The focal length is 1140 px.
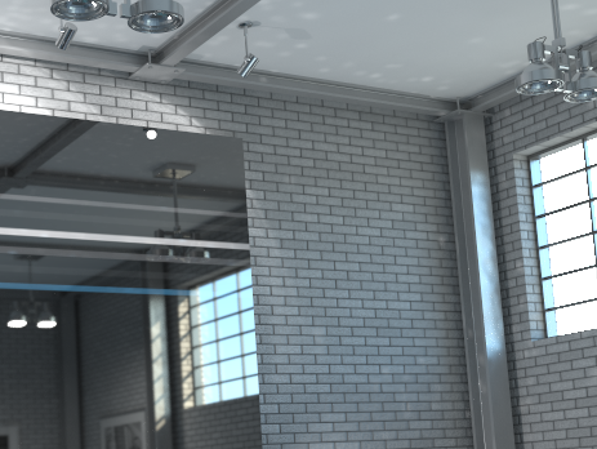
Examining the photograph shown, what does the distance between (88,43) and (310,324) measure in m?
2.58

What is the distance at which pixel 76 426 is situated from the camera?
712cm

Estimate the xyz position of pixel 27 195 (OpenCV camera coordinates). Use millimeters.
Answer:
(-1744, -190, 7300)

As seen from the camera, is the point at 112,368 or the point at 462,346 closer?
the point at 112,368

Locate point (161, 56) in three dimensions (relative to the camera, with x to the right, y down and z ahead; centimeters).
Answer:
(-94, -115, 793)

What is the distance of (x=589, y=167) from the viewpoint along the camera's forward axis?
351 inches

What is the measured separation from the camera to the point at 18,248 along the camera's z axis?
7179mm

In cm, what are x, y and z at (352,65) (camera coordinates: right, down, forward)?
(39, -115, 853)

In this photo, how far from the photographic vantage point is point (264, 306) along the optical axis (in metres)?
8.30

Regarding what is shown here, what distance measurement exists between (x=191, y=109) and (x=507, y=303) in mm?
2988

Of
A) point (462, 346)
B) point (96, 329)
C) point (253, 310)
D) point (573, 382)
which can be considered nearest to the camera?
point (96, 329)

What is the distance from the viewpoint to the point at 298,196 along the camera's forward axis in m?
8.70

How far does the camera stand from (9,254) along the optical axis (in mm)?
7134

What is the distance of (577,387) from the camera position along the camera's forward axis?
28.2 ft

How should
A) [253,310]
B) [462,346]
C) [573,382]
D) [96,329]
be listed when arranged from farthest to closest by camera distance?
[462,346] > [573,382] > [253,310] > [96,329]

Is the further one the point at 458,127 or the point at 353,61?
the point at 458,127

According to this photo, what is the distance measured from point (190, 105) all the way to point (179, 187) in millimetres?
719

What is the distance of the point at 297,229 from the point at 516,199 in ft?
6.10

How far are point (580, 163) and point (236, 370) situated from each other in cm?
317

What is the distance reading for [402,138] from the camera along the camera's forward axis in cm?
942

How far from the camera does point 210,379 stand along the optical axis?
7741mm

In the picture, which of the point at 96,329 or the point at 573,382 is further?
the point at 573,382

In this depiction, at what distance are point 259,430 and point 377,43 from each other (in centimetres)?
281
